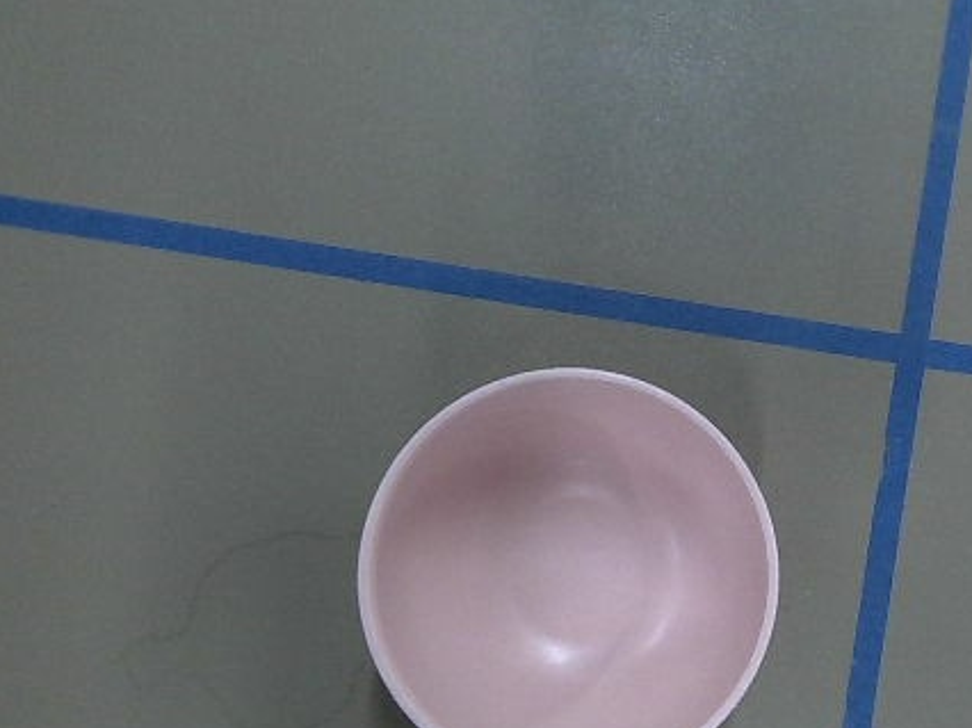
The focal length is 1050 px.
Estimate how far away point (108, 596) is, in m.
0.358
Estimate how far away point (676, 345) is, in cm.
36.6
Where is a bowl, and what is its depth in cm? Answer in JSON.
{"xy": [567, 580], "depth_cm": 36.2}
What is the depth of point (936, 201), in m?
0.369
